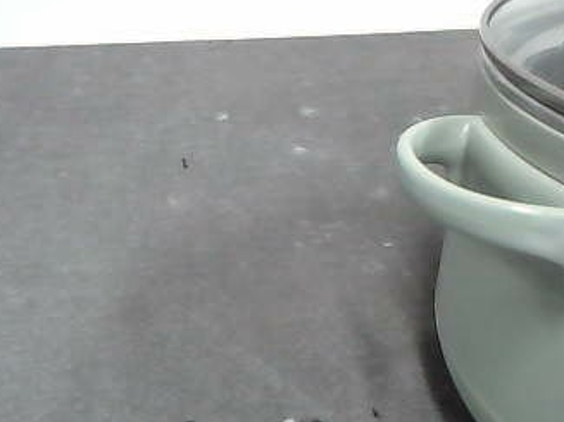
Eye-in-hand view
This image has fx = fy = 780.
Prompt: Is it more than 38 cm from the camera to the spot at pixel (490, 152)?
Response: no

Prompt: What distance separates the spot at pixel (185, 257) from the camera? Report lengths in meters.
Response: I'd say 0.408 m.

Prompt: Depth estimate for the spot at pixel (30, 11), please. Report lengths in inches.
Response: Around 28.8 in.

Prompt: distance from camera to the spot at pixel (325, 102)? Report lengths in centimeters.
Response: Approximately 60.3 cm.

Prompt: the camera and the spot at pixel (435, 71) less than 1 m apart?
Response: yes

